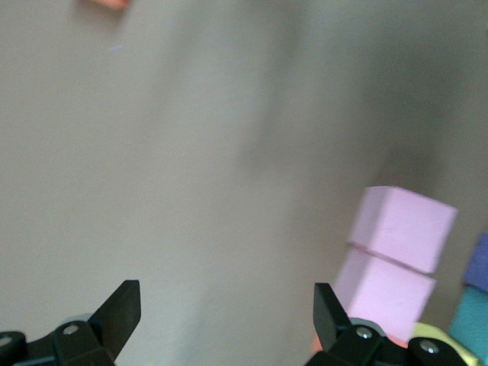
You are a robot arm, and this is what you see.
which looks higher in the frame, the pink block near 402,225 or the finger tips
the pink block near 402,225

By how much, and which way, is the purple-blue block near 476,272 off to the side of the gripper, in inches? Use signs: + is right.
9.8

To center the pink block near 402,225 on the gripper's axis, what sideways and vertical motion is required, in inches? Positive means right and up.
[5.7, 0.8]

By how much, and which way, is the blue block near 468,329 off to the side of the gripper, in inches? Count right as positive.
9.4

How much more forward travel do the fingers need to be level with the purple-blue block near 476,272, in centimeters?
13.6

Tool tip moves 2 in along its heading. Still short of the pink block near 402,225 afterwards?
yes

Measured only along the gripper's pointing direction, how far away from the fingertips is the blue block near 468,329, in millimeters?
131

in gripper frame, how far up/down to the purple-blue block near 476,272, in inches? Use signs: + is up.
-1.5

